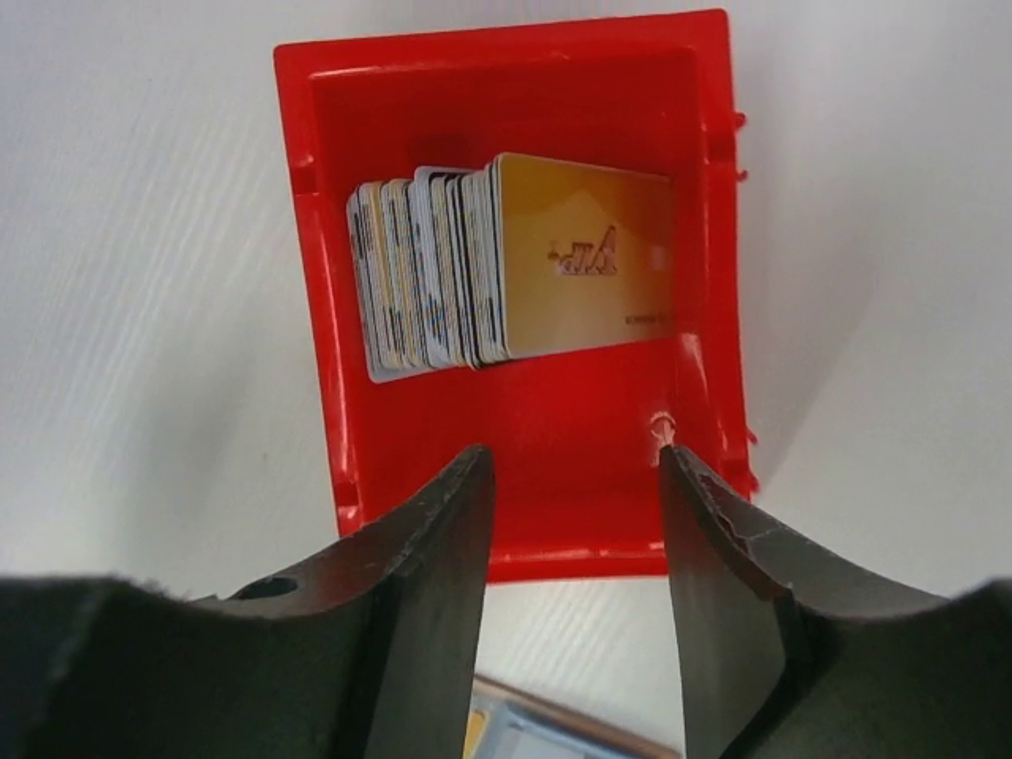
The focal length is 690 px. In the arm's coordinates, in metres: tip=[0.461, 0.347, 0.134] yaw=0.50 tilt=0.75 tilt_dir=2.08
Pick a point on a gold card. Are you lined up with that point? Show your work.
Gold card: at (587, 214)
Going straight down, the gripper lands at: (580, 381)
Offset right in the picture ≈ 0.003 m
Offset up in the picture ≈ 0.060 m
Picture right, in the arm's axes = (cos(yaw), sin(yaw)) = (cos(0.50), sin(0.50)) = (0.878, 0.479)
Picture up, in the arm's axes = (-sin(yaw), cos(yaw)) = (-0.479, 0.878)
Move = offset right * picture right + offset up * picture up = 0.003 * (0.878, 0.479) + 0.060 * (-0.479, 0.878) = (-0.026, 0.054) m
Target = tip + move = (0.461, 0.347) + (-0.026, 0.054) = (0.435, 0.401) m
Distance to move = sqrt((-0.026)^2 + 0.054^2) = 0.060 m
Lined up (within 0.02 m)? 0.060 >= 0.02, so no
